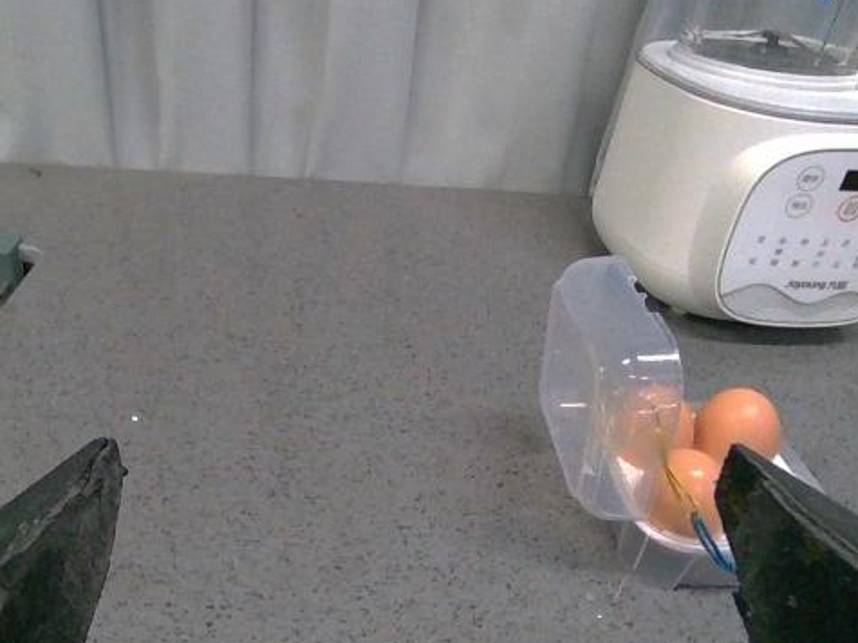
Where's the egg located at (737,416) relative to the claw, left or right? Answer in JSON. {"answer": "right"}
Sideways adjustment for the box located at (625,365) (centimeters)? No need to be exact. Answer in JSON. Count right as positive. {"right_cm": 11}
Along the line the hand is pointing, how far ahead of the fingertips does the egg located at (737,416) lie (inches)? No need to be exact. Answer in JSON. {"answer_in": 9}
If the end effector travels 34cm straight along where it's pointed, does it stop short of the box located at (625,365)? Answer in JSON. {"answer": false}
